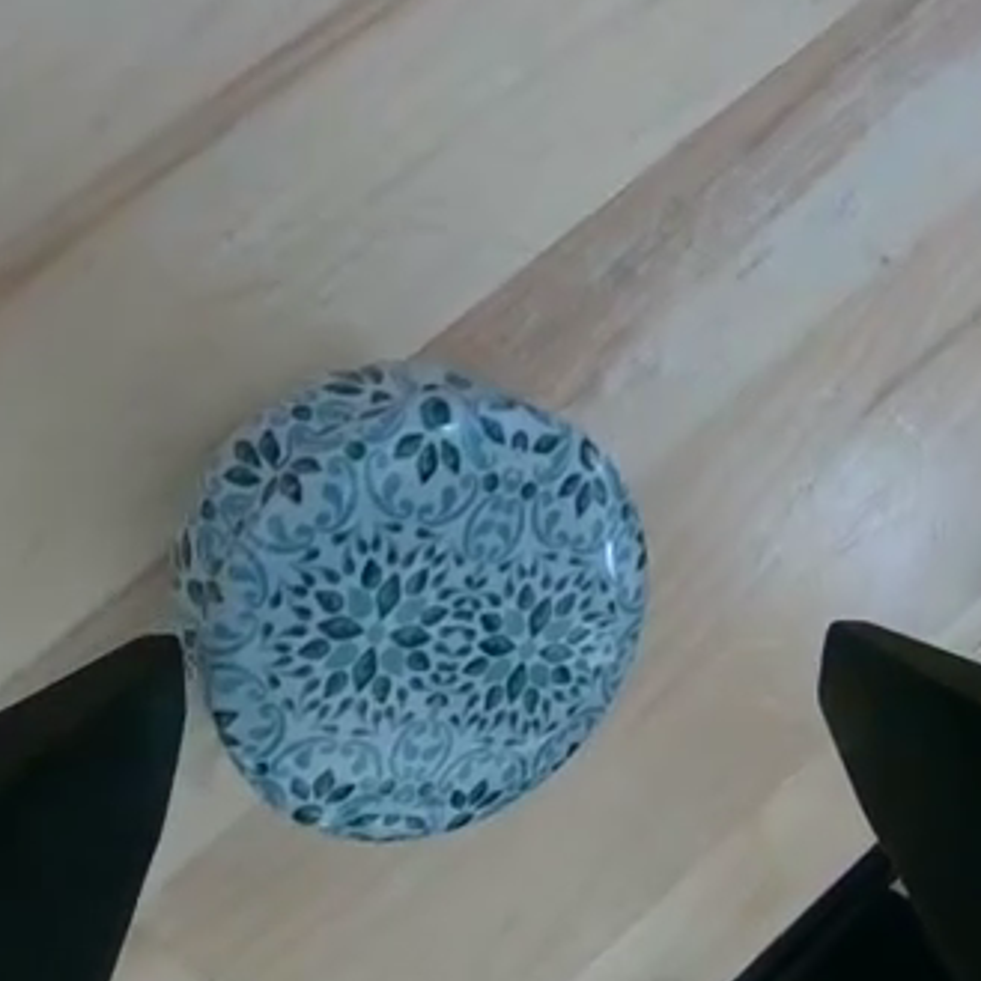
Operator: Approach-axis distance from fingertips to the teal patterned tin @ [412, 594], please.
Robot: Still 0.011 meters.
